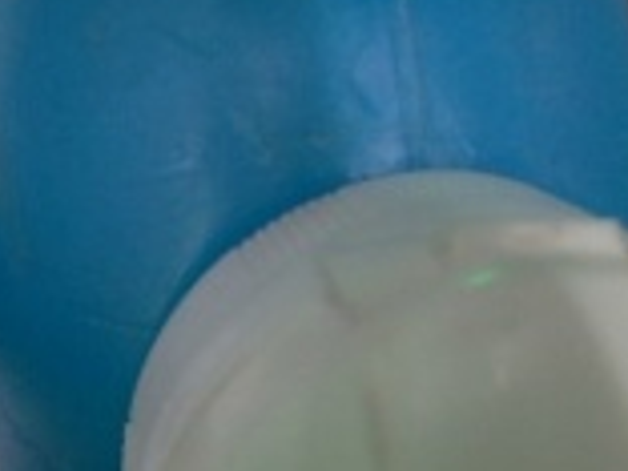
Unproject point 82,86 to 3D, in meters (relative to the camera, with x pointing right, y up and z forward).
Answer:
(-0.022, 0.014, 0.081)

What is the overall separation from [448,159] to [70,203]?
0.118ft

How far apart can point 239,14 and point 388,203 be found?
21mm

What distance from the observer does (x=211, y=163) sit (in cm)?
7.7

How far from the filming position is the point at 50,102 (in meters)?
0.082

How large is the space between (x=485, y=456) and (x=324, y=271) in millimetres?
14

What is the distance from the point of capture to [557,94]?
0.075 meters

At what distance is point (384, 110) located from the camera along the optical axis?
0.218 ft

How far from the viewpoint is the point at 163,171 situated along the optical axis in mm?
80

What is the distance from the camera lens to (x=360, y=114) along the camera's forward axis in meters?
0.067

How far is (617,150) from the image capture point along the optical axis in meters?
0.078

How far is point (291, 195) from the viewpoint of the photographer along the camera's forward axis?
65 mm

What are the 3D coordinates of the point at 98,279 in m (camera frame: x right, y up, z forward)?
(-0.020, -0.004, 0.082)

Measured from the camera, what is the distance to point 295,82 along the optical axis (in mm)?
70

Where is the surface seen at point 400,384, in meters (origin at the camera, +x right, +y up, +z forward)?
(0.004, -0.008, 0.051)

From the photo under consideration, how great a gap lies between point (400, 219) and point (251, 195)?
0.012 metres

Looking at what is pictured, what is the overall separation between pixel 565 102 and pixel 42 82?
4.7 cm
